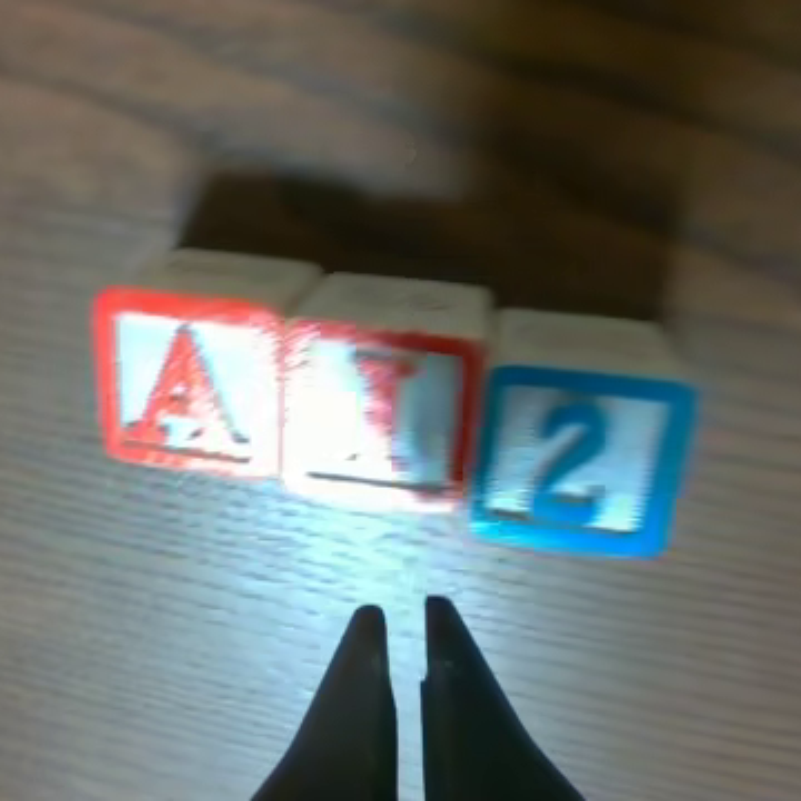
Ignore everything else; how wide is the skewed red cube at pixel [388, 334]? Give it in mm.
About 29 mm
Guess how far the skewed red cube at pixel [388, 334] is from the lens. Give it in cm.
About 10.3 cm
